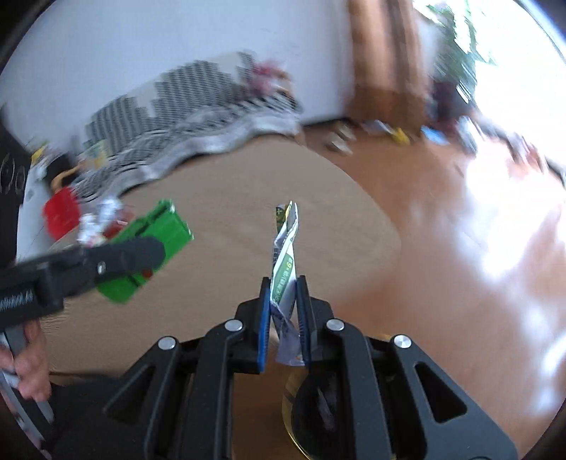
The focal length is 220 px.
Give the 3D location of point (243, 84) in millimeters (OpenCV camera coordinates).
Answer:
(-306, -1100, 1326)

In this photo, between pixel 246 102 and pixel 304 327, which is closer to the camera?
pixel 304 327

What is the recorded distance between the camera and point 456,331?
47.7cm

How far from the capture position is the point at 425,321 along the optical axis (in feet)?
1.775

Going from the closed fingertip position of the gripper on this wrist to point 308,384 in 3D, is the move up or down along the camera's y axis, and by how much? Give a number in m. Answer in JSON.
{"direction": "down", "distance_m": 0.201}

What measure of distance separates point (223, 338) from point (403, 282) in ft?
2.491

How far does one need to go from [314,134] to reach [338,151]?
48.0 cm

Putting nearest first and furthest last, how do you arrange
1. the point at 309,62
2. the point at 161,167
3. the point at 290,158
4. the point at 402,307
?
the point at 290,158 → the point at 402,307 → the point at 161,167 → the point at 309,62

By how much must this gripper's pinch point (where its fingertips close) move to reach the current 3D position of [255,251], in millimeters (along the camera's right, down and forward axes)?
(-35, -13, 130)

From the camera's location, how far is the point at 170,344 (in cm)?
6.1

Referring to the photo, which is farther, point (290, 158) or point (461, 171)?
point (461, 171)

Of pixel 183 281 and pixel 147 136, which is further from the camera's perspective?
pixel 147 136

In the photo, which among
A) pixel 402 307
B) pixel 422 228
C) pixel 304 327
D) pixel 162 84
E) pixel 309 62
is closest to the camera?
pixel 304 327

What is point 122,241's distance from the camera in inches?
3.49

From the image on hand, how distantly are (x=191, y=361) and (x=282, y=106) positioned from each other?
48.67 inches

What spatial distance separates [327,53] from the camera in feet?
5.005

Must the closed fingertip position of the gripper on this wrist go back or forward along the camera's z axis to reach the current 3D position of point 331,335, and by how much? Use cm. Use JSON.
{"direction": "back", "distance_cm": 5.9}

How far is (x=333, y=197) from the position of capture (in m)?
0.311

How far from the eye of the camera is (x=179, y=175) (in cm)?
51.3

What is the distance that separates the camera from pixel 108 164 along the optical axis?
3.142ft

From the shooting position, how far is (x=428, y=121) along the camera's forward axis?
57.47 inches

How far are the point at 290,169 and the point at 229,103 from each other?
1308 millimetres

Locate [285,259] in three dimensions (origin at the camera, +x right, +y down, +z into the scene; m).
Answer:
(0.001, 0.015, 0.119)

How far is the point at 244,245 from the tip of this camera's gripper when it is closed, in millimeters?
151

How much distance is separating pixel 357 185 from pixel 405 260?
1.852ft

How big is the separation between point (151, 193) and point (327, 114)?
196.1cm

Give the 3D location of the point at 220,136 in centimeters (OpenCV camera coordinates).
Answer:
(-32.8, -49.0, 101.1)
